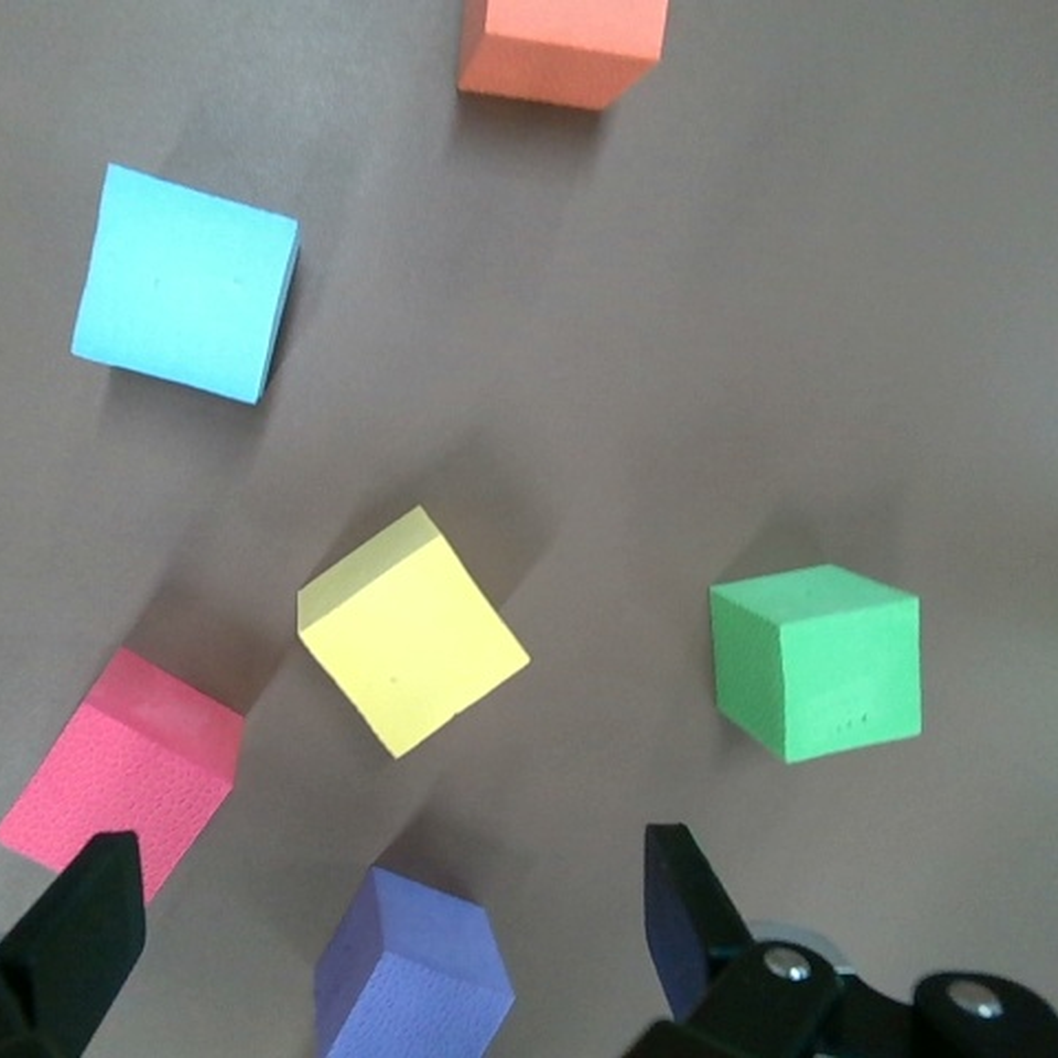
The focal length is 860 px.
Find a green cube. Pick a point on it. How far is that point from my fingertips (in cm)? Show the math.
Where the fingertips would meet: at (394, 843), depth: about 16.4 cm
Green cube: at (814, 644), depth: about 33.4 cm
Forward = object depth - fingertip depth = 33.4 - 16.4 = 17.0 cm
Right of the fingertips: about 15.4 cm
Down from the fingertips: about -1.6 cm
Straight-line distance = sqrt(forward^2 + right^2 + down^2) = sqrt(17.0^2 + 15.4^2 + (-1.6)^2) = 23.0 cm
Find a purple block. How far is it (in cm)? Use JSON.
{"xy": [413, 979], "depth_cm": 33.2}
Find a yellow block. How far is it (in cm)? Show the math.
Position in the image: (397, 622)
Edge pixels: (338, 682), (473, 583)
Apparent size = sqrt((473 - 338)^2 + (682 - 583)^2) = 167 px
Physical size: about 6.0 cm
Depth = focal length * physical size / apparent size = 860 * 6.0 / 167 = 30.9 cm
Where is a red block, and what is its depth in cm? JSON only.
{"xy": [569, 54], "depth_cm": 28.3}
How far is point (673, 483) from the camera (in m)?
0.37
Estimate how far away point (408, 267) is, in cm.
33.8
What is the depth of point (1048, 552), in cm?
41.4
